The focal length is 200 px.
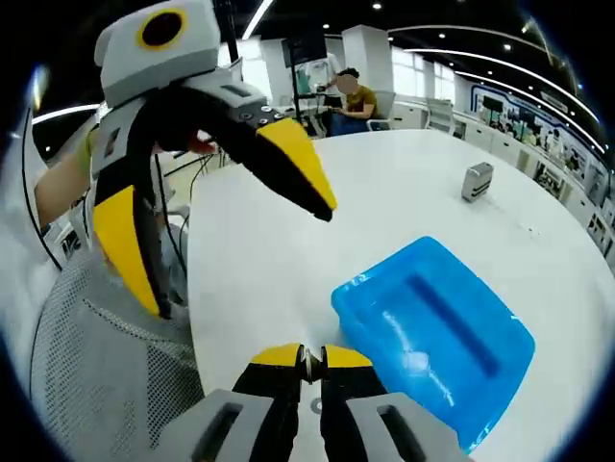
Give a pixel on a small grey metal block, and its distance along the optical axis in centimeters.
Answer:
(478, 179), 26.6 centimeters

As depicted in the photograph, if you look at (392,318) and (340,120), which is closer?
(392,318)

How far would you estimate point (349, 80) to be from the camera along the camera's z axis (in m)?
1.40

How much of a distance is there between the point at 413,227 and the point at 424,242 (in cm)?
10.4

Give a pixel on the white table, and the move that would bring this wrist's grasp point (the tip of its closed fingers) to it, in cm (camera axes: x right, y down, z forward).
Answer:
(384, 184), offset (14.2, -18.2, 24.0)

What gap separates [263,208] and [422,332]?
0.982 feet

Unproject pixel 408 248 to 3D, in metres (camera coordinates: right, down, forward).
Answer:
(0.091, 0.002, 0.171)

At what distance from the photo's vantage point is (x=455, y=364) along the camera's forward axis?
12.6 centimetres

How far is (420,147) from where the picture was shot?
545mm

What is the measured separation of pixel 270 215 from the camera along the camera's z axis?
12.77 inches

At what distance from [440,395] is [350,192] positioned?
0.33 metres

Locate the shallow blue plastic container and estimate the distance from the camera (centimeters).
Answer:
(432, 328), 15.8 centimeters

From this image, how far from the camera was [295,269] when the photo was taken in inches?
9.29

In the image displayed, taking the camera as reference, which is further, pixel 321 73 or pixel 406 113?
pixel 406 113

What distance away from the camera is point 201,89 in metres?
0.07

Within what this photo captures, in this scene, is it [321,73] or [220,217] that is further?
[321,73]

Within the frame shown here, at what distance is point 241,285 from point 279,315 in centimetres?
6.3

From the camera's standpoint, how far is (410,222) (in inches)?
10.84

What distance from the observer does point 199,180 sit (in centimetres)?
51.7

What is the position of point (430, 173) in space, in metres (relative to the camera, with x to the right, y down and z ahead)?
(0.285, -0.171, 0.397)
